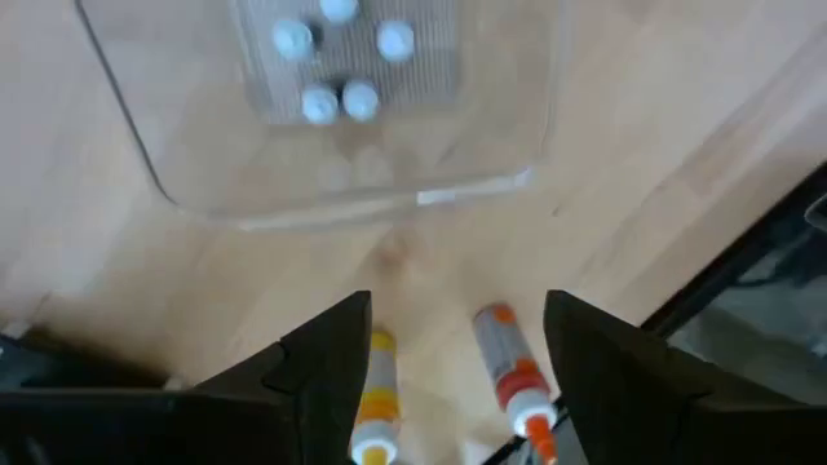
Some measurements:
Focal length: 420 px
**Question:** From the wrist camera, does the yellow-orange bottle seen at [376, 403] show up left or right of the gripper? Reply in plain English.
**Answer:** Compared with the jaws, the yellow-orange bottle seen at [376, 403] is off to the left.

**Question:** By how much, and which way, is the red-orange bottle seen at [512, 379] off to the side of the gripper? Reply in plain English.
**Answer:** I need to move sideways to line up with the red-orange bottle seen at [512, 379], and the move is 50 mm right.

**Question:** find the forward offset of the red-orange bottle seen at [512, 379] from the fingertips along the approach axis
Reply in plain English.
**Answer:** In the gripper's forward direction, the gap from the tips to the red-orange bottle seen at [512, 379] measures 123 mm.

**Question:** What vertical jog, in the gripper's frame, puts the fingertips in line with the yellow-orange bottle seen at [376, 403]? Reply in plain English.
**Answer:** The up/down move of the end effector in its own frame that lines it up with the yellow-orange bottle seen at [376, 403] is 133 mm down.

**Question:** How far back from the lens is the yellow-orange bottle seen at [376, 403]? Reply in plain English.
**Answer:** The z-distance from the camera to the yellow-orange bottle seen at [376, 403] is 262 mm.

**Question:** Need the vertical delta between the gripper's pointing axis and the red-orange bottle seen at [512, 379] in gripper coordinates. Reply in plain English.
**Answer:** The end-effector-frame vertical offset from the gripper line to the red-orange bottle seen at [512, 379] comes out to 121 mm down.

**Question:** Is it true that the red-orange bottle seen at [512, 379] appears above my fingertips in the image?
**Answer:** No.

